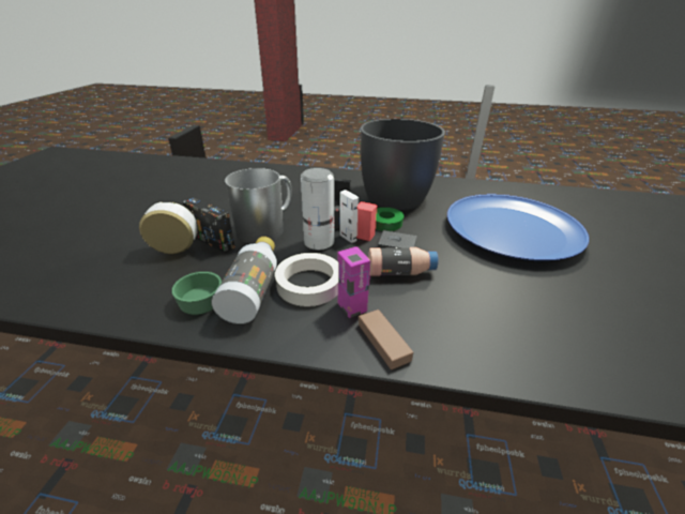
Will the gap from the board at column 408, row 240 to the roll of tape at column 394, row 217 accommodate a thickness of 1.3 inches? No.
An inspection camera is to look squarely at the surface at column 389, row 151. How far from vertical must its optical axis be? ~89°.
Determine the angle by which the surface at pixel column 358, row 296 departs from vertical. ~0°.
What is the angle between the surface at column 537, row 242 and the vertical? ~90°.
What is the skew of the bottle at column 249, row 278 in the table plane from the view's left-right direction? ~84°.
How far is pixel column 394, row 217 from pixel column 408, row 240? ~2.8 inches.
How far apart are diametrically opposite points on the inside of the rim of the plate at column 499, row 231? ~9.5 inches.
